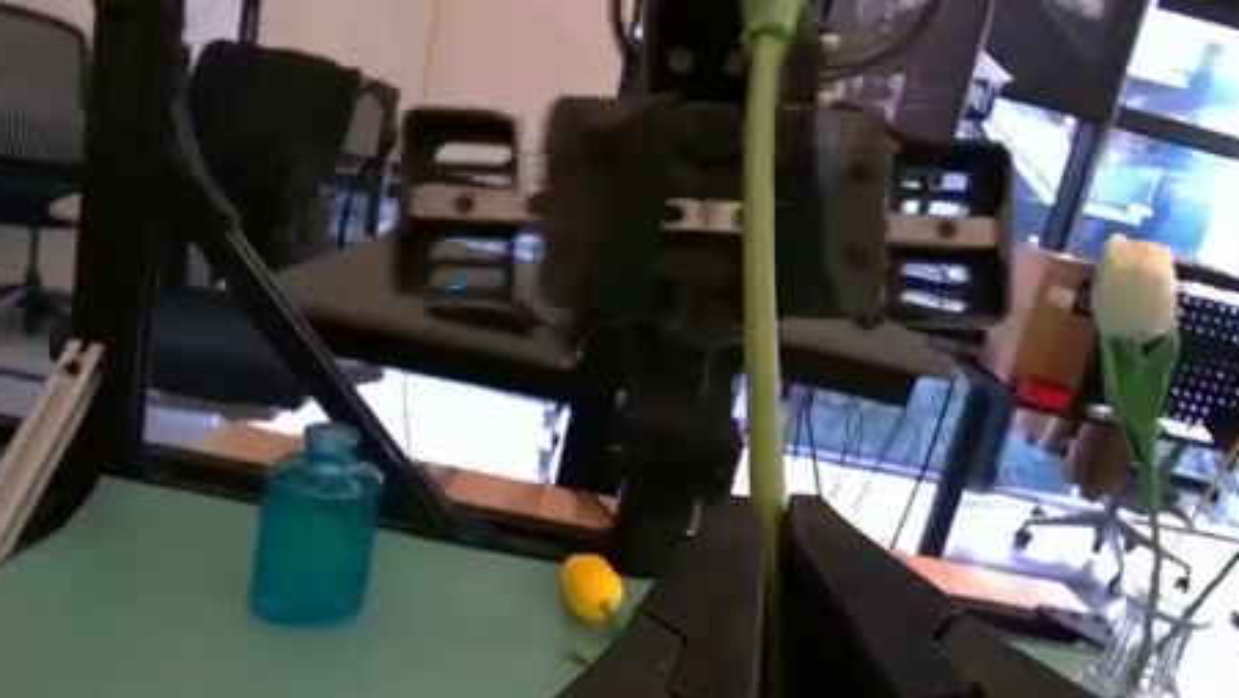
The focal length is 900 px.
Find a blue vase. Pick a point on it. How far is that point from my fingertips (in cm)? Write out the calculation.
Where the fingertips would meet: at (790, 536), depth ≈ 10.9 cm
Blue vase: at (322, 485), depth ≈ 48.7 cm
Ahead = object depth − fingertip depth = 48.7 − 10.9 = 37.8 cm
Right of the fingertips ≈ -21.9 cm
Down from the fingertips ≈ 3.7 cm
Total distance = √(ahead² + right² + down²) = √(37.8² + (-21.9)² + 3.7²) = 43.8 cm
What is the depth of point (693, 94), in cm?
28.5
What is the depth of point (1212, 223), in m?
3.609
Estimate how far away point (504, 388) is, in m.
0.964
